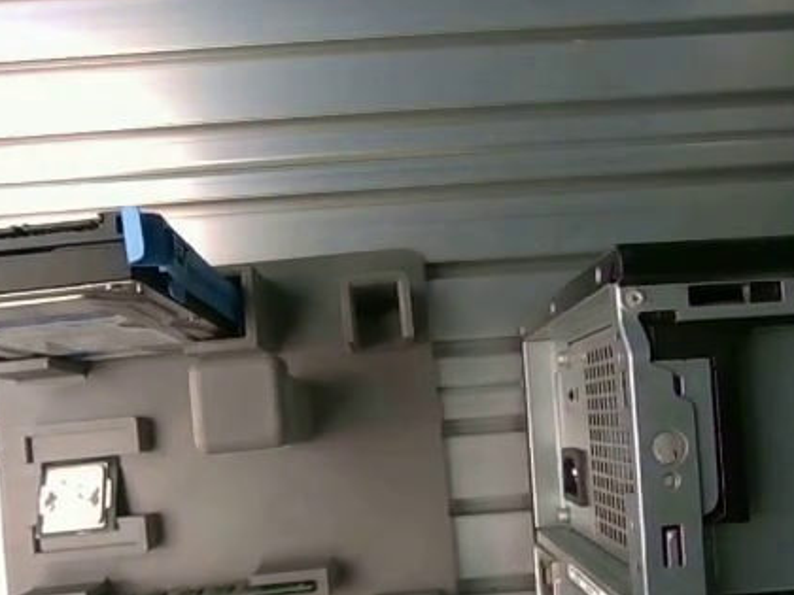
the depth at the small silvery chip near (76, 490)?
Approx. 35.7 cm
teleop here, will the small silvery chip near (76, 490) fit between the pads at 2.4 cm open?
Nope
